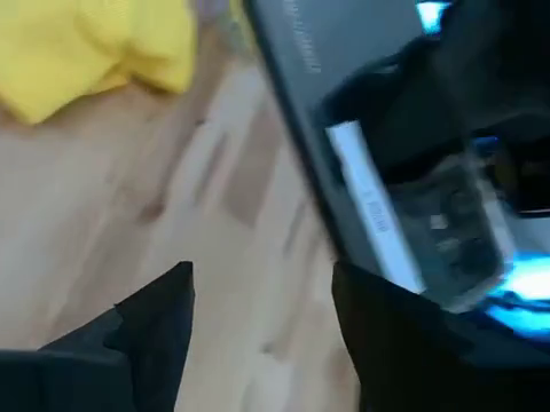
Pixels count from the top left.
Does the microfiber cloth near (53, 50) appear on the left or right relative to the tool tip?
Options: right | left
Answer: left
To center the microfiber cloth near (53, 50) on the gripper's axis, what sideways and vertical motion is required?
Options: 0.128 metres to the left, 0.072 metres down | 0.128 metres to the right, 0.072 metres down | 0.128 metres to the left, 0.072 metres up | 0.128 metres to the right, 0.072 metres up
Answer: 0.128 metres to the left, 0.072 metres up
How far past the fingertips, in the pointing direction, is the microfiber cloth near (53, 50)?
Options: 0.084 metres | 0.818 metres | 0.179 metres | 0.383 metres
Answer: 0.179 metres
